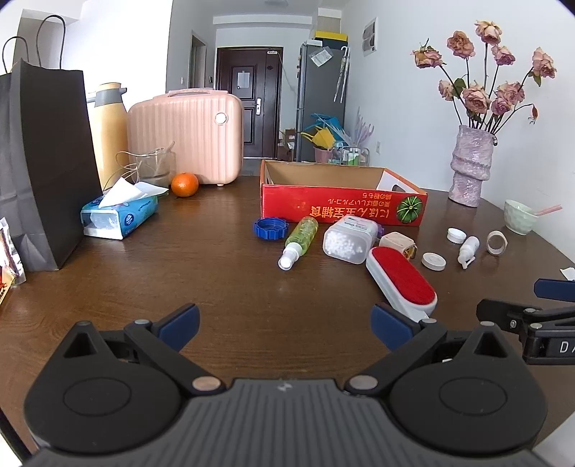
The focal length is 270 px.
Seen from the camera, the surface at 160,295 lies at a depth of 28.6 centimeters.
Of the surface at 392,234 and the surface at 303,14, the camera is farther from the surface at 303,14.
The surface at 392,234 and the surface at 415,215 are 14.2 centimeters apart.
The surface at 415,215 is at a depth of 49.2 centimeters.
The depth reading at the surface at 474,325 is 25.3 centimeters.
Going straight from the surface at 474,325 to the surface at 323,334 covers 19.0 centimeters.
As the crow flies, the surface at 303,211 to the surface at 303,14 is 451.5 centimeters.
